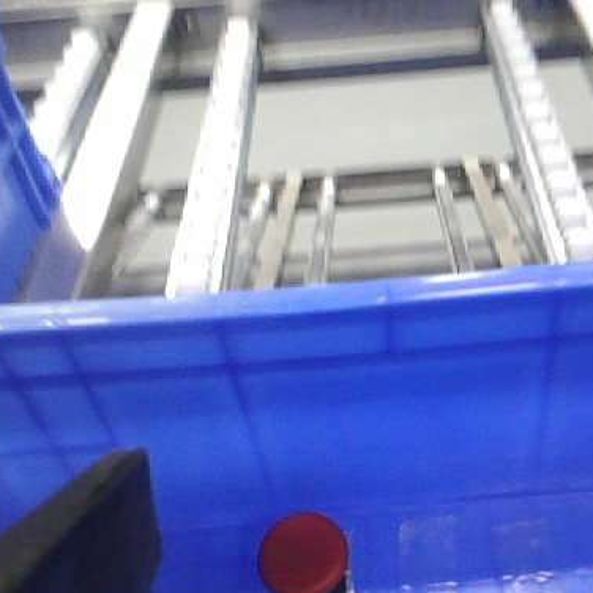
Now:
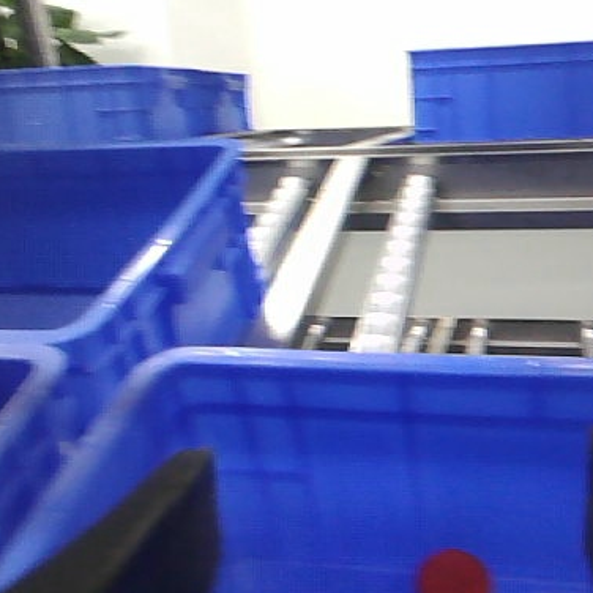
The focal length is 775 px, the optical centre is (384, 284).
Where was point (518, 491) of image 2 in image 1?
[374, 426]
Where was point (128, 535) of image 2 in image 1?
on the gripper
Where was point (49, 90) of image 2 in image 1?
out of view
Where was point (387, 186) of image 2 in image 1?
[202, 33]
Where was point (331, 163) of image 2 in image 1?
[131, 14]
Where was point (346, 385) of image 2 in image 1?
[146, 340]
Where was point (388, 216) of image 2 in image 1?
[207, 70]
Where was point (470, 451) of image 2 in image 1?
[314, 394]
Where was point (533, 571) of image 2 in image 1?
[400, 499]
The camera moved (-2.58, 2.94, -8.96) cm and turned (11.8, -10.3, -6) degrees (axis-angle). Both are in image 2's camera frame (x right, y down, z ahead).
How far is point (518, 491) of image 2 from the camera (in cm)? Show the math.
Match in image 1: (374, 426)
Lens distortion: small
Without the rotation = (374, 426) rotated by (-11.8, 10.3, 6) degrees = (494, 609)
Disparity in y = 609 − 491 = 118 px
Pixels from centre = 609 − 284 = 325 px
Depth = (focal length × move down − pixels from centre × move ahead) ÷ disparity = (775 × 2.94 − 325 × (-8.96)) ÷ 118 = (2278.5 − (-2912)) ÷ 118 = 5190.5 ÷ 118 = 44.0 cm
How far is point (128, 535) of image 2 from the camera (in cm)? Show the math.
Match in image 1: it moves with the camera, so can't triangulate
Estimated depth ≈ 8.7 cm
